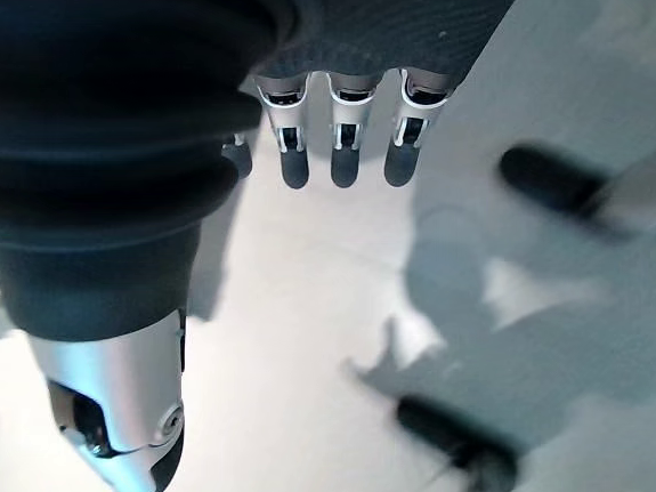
Q1. Quick one: the spot at (444, 193) or the spot at (63, 170), which is farther out from the camera?
A1. Between the spot at (63, 170) and the spot at (444, 193), the object deeper in the scene is the spot at (444, 193).

Q2. For this photo, is the spot at (365, 298) or the spot at (196, 171) closer to the camera?
A2. Of the two, the spot at (365, 298) and the spot at (196, 171), the one nearest the camera is the spot at (196, 171).

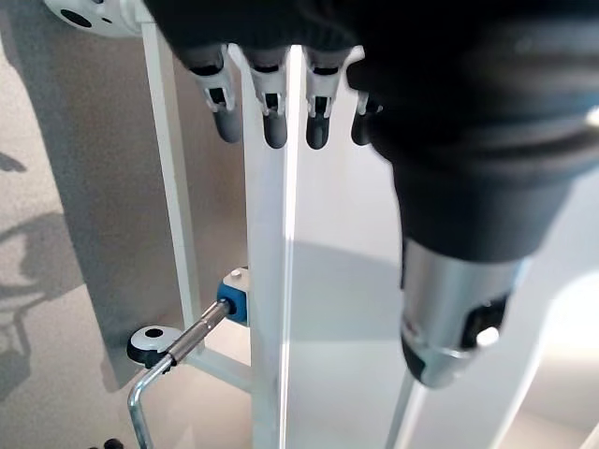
Q3. Quick one: the spot at (308, 403) or the spot at (80, 233), which is farther out from the camera?
A3. Between the spot at (80, 233) and the spot at (308, 403), the object deeper in the scene is the spot at (80, 233).

Q4. For this photo, is the spot at (477, 365) or the spot at (36, 346) closer to the camera?
A4. Of the two, the spot at (477, 365) and the spot at (36, 346), the one nearest the camera is the spot at (477, 365).

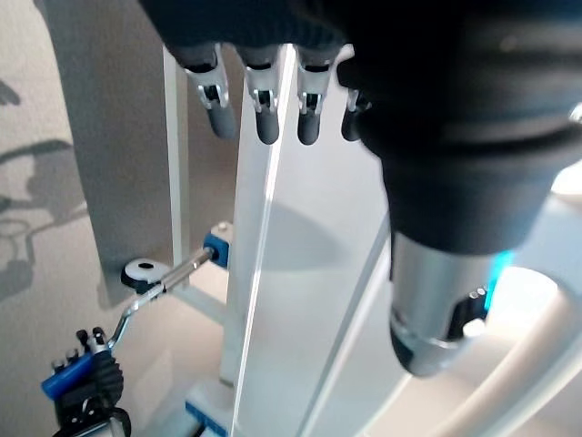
Q5. Quick one: the spot at (339, 266) or the spot at (191, 52), which is farther out from the camera?
A5. Between the spot at (191, 52) and the spot at (339, 266), the object deeper in the scene is the spot at (339, 266).

Q6. For this photo, is the spot at (149, 68) or the spot at (393, 341) closer to the camera?
A6. Of the two, the spot at (149, 68) and the spot at (393, 341), the one nearest the camera is the spot at (393, 341).

